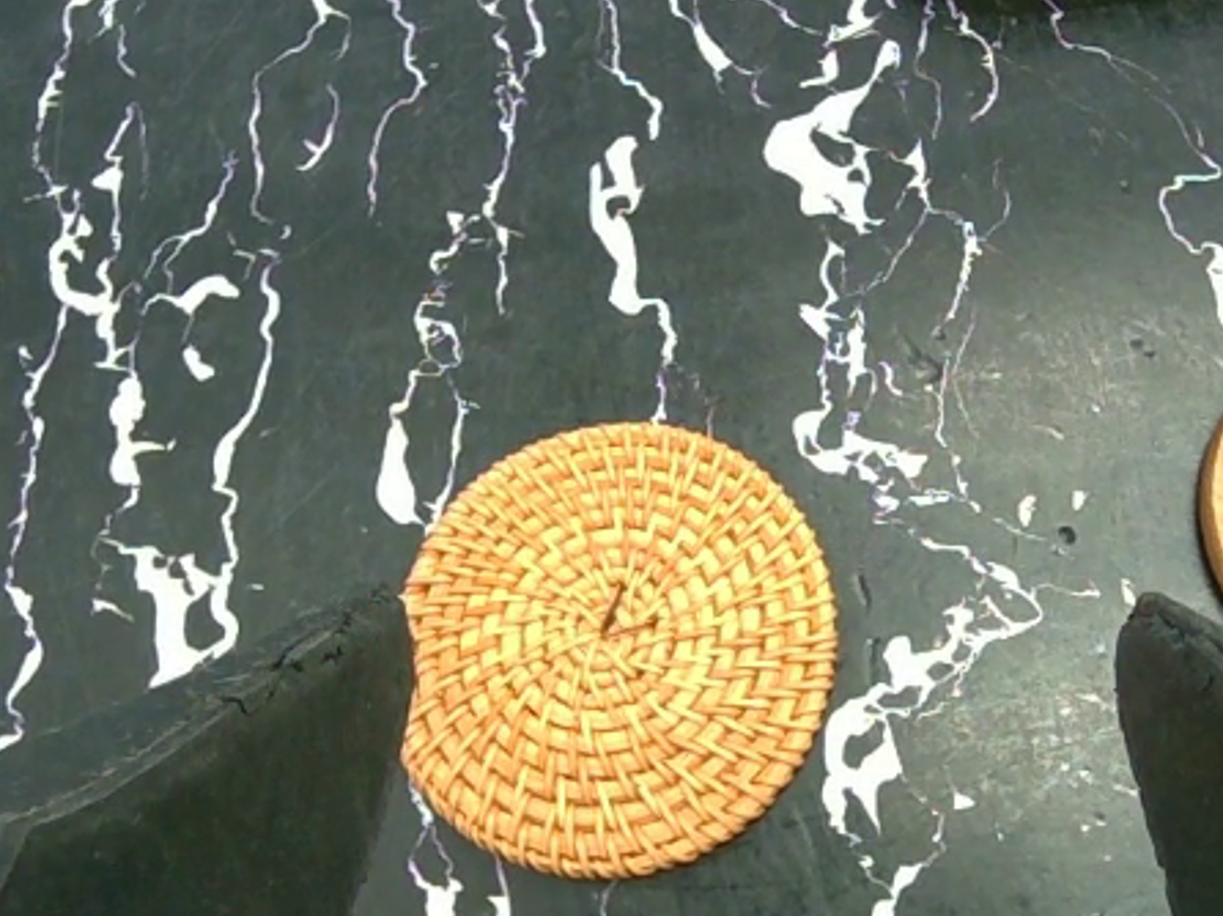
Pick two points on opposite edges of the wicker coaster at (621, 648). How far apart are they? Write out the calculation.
Actual span ≈ 9.9 cm
Edge pixels: (616, 879), (624, 424)
Span in pixels = sqrt((624 - 616)^2 + (879 - 424)^2) = 455 px
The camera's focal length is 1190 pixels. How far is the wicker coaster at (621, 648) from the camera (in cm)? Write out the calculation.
Distance = focal length * actual span / span in pixels = 1190 * 9.9 / 455 = 25.9 cm
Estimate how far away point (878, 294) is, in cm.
28.5
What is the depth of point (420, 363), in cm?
28.9
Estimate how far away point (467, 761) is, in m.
0.247
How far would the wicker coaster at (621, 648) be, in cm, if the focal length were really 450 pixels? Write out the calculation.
Distance = focal length * actual span / span in pixels = 450 * 9.9 / 455 = 9.8 cm
